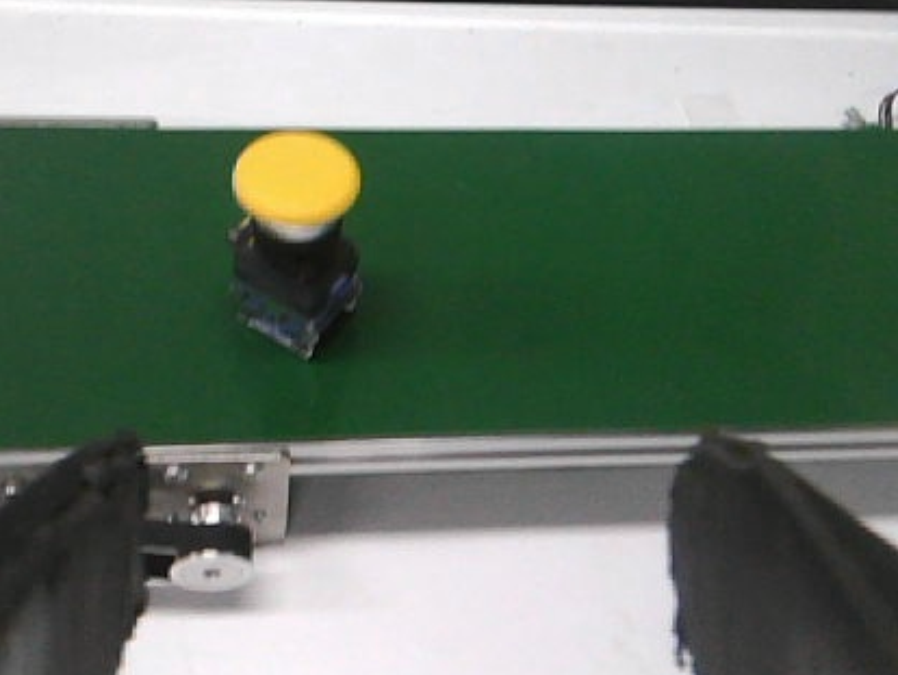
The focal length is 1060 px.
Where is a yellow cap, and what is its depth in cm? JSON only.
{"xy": [296, 176], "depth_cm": 32.2}
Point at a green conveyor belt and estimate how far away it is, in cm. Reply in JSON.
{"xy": [571, 281], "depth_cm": 39.9}
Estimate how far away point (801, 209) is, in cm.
43.1
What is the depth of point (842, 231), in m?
0.425
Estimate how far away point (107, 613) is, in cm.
10.3
